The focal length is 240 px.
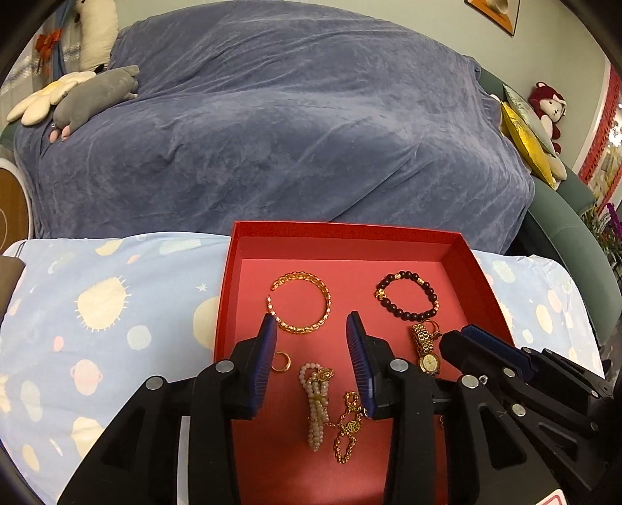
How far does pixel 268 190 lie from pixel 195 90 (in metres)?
0.563

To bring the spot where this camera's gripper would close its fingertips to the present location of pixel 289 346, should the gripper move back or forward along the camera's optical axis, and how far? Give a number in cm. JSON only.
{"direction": "forward", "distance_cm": 5.3}

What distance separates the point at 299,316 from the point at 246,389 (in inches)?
5.18

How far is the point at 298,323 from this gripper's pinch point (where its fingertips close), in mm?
70

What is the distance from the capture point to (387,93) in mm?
773

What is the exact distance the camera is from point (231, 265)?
0.182 m

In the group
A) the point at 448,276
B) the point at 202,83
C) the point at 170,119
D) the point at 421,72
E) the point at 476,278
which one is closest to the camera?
the point at 476,278

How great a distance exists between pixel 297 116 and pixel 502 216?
33.53 inches

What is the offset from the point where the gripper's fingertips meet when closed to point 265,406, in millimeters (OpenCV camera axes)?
(-34, 70, 20)

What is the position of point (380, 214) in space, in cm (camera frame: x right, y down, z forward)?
(20.3, -14.1, 69.3)

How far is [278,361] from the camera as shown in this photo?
0.174m

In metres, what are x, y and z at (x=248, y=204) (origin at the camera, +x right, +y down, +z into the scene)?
(-0.177, -0.156, 0.637)

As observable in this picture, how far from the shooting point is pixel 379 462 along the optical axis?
128mm

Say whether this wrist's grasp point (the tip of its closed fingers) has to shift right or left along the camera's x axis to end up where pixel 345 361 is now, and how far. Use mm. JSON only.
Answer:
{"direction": "right", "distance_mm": 27}

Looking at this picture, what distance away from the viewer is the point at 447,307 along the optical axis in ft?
0.738

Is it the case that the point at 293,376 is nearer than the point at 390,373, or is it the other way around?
the point at 390,373

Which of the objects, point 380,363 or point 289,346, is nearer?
point 380,363

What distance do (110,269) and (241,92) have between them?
74.4 cm

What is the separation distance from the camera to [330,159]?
59.2 cm

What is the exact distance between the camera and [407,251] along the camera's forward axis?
0.803 ft

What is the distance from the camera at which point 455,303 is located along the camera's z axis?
228 mm

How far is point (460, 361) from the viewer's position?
0.105 metres

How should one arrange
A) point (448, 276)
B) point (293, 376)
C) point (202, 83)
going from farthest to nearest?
point (202, 83), point (448, 276), point (293, 376)

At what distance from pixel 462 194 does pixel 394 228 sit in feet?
2.155

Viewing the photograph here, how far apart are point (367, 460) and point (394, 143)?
0.695 m

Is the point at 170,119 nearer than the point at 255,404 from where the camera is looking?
No

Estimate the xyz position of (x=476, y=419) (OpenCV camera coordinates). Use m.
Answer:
(0.049, 0.047, 0.047)
